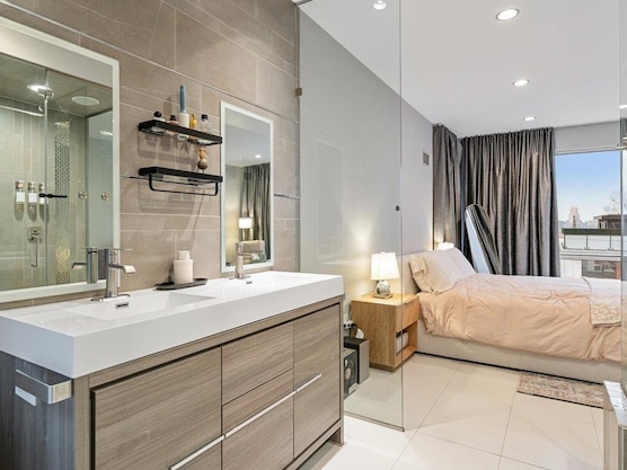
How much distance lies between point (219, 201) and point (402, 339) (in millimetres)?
1681

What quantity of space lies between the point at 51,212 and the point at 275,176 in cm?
132

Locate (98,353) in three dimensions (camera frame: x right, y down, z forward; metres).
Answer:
(-0.54, 0.30, 0.93)

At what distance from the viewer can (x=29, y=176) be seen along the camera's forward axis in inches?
48.9

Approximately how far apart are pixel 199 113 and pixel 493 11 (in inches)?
84.3

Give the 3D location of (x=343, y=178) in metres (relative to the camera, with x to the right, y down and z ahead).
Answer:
(0.21, -0.39, 2.63)

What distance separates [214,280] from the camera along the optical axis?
6.35 ft

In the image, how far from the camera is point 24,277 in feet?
4.04

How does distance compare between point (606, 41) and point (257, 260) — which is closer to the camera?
point (257, 260)

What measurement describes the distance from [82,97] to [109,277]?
0.69 m

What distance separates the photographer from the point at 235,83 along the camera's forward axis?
2.09 m

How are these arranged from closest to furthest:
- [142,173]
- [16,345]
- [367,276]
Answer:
[16,345]
[142,173]
[367,276]

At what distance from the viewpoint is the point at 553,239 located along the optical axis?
18.0 ft

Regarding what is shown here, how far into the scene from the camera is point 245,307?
1.37m

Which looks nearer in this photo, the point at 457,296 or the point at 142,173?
the point at 142,173

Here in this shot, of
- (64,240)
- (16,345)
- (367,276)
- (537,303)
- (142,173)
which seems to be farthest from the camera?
(537,303)

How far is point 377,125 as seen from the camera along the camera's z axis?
8.71ft

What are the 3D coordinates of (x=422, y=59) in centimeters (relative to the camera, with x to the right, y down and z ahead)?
(94, -152, 327)

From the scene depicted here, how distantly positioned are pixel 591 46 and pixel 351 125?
2.14m

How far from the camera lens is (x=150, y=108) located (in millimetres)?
1633

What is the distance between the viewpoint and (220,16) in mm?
1999

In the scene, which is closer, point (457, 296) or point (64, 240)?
point (64, 240)

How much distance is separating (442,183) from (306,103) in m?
3.27
